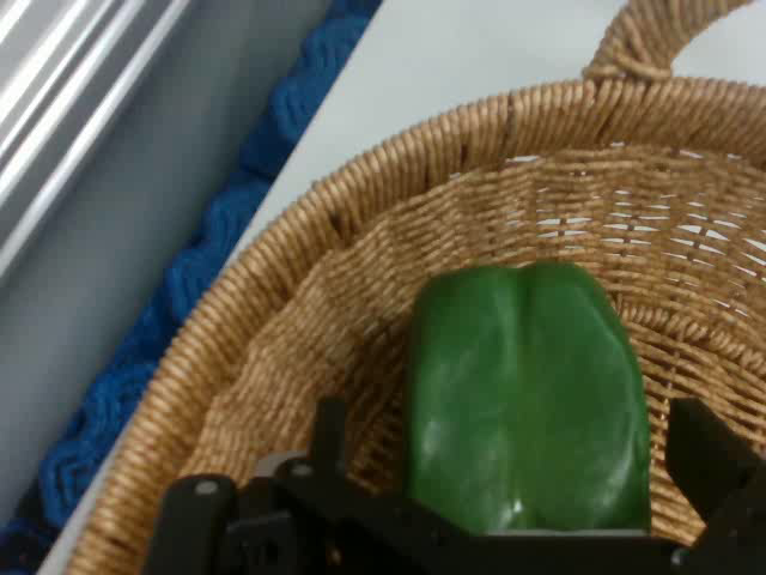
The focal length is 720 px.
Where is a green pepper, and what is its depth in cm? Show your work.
Position in the image: (527, 395)
Edges: (409, 399), (645, 397)
Span in the image = √((645 - 409)² + (399 - 397)²) = 236 px
True span ≈ 5.7 cm
Depth = focal length × true span / span in the image = 720 × 5.7 / 236 = 17.4 cm
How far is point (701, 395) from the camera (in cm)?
23.6
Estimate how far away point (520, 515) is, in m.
0.17
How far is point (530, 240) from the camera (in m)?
0.24
